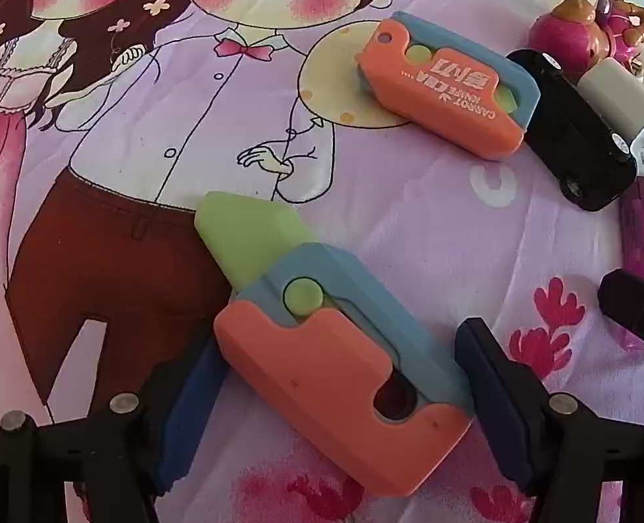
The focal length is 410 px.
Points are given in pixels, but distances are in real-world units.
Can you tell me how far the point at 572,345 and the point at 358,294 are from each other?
0.273 ft

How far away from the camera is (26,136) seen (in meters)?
0.133

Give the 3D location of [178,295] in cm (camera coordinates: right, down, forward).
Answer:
(-4.4, 1.1, 11.9)

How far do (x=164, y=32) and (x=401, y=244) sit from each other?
14.4 cm

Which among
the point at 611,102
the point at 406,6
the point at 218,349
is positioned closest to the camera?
the point at 218,349

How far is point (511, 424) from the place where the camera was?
0.075m

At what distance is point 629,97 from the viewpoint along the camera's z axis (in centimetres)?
12.1

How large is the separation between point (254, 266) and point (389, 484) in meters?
0.070

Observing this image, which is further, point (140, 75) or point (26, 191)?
point (140, 75)

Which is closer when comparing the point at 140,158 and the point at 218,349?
the point at 218,349

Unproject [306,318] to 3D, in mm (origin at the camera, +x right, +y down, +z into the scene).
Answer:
(-4, 15, 104)

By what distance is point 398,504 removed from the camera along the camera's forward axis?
103mm

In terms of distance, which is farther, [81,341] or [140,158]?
[140,158]

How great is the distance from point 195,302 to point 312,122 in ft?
0.258

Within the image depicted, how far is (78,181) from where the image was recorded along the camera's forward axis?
0.419ft

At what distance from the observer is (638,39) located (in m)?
0.132

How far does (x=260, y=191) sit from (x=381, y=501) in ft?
0.348

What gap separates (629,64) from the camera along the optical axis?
0.484 feet

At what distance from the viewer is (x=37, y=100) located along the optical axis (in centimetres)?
13.9

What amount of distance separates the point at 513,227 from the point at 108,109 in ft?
0.543

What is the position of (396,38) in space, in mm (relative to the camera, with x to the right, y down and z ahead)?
(28, -85, 135)

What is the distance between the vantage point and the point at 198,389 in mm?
92

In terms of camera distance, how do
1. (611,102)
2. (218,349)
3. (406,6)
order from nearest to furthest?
(218,349) → (611,102) → (406,6)
